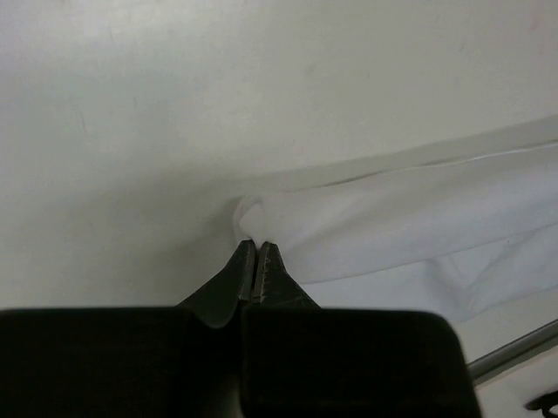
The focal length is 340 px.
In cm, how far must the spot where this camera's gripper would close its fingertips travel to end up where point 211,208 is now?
7.0

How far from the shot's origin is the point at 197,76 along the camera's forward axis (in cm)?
18.5

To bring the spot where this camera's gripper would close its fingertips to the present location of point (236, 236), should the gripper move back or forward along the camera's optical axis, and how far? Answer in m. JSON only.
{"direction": "forward", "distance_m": 0.068}

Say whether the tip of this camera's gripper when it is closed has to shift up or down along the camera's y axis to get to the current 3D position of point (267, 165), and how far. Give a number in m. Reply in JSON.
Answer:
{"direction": "up", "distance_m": 0.046}

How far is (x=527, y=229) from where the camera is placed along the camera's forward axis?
10.62 inches

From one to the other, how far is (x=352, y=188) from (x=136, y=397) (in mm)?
211

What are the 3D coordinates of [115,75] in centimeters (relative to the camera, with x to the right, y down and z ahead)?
(-8.0, -7.0, 17.3)

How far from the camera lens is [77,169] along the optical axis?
0.590 feet

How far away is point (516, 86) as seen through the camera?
251mm

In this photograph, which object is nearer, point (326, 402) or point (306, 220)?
point (326, 402)

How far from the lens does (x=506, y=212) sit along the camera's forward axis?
251mm

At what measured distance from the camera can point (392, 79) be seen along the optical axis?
220mm

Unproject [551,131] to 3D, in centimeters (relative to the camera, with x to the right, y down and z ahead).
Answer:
(22.7, -6.6, 27.6)

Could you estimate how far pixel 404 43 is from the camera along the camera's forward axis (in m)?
0.21

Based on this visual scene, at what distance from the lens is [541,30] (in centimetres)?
24.3

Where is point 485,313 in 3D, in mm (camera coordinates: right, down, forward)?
(200, 95, 318)

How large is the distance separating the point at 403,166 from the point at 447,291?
0.12m

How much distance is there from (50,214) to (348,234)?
0.17 metres

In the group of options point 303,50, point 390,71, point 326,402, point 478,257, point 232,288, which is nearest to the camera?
point 326,402

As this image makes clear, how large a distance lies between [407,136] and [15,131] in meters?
0.23

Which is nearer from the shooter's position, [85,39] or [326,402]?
[326,402]

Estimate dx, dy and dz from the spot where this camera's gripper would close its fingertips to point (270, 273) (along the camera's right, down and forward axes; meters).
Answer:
(0.005, 0.002, -0.046)

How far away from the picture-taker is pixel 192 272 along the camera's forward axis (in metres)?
0.22

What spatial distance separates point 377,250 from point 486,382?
0.24m

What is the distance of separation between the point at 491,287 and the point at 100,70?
0.34 m

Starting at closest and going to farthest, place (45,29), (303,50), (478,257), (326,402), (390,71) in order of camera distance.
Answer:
(326,402) < (45,29) < (303,50) < (390,71) < (478,257)

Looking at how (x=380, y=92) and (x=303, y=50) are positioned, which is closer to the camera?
(x=303, y=50)
